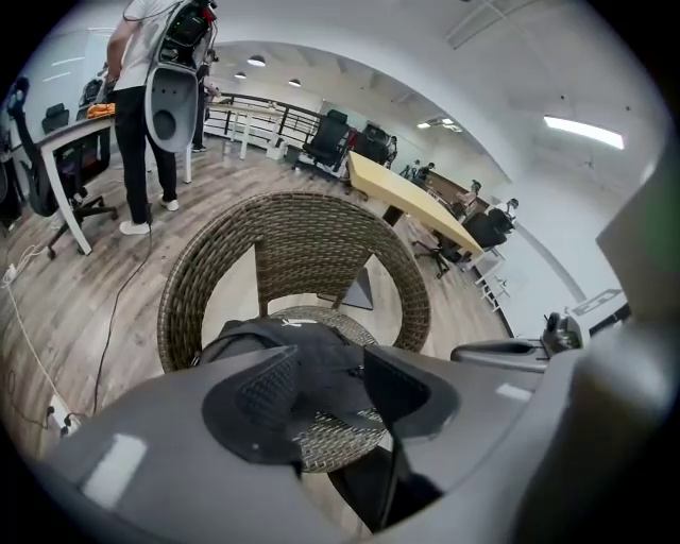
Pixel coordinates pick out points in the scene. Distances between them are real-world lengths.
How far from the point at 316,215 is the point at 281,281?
167mm

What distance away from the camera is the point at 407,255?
0.39 meters

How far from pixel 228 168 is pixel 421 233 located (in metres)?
3.29

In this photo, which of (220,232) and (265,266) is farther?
(265,266)

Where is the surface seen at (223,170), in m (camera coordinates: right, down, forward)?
(-1.357, -1.197, 1.526)

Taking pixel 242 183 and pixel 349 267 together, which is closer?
pixel 349 267

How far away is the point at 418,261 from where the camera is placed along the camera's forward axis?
1878 millimetres

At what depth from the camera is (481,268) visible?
9.563 feet

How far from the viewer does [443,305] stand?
149.7 centimetres

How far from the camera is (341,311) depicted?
956mm

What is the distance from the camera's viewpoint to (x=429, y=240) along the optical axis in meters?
2.72

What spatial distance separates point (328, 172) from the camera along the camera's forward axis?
9.625 feet

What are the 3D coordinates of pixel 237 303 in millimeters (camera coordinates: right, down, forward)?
(-503, 177, 737)

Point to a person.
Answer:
[132,107]

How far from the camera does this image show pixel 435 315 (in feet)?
4.36

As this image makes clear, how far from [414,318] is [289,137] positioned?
355.5cm

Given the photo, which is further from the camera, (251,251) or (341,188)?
(341,188)

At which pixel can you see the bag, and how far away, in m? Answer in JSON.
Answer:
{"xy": [309, 341], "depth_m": 0.305}

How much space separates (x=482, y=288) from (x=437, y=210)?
325.7 centimetres
